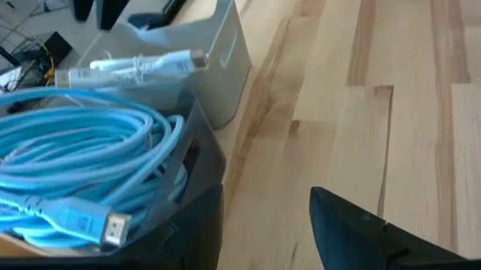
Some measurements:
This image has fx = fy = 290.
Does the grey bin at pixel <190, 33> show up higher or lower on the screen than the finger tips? higher
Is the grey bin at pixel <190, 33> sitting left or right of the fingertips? left
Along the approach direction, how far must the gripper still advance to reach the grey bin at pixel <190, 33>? 29.5 centimeters
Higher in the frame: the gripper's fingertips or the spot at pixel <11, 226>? the gripper's fingertips
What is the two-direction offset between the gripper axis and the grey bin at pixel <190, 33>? left 7.6 centimeters, then up 6.9 centimeters
